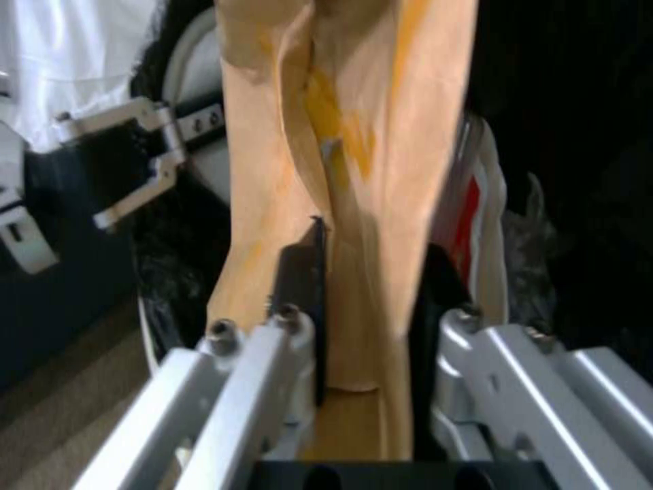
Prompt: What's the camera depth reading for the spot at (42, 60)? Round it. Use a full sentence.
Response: Judging by eye, the spot at (42, 60) is 33 cm from the camera.

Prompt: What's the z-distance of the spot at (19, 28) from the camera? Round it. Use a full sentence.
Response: Seen from the camera, the spot at (19, 28) lies at a depth of 32 cm.

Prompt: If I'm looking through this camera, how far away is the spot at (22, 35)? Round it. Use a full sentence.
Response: The spot at (22, 35) is at a depth of 32 cm.

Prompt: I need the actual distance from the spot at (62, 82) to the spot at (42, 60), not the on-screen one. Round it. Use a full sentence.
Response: Between the spot at (62, 82) and the spot at (42, 60), the distance is 2 cm.

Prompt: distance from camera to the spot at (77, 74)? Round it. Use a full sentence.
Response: Looking through the camera, the spot at (77, 74) is about 34 cm away.

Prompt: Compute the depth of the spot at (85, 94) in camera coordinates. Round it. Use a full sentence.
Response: The spot at (85, 94) appears at a camera distance of 35 cm.

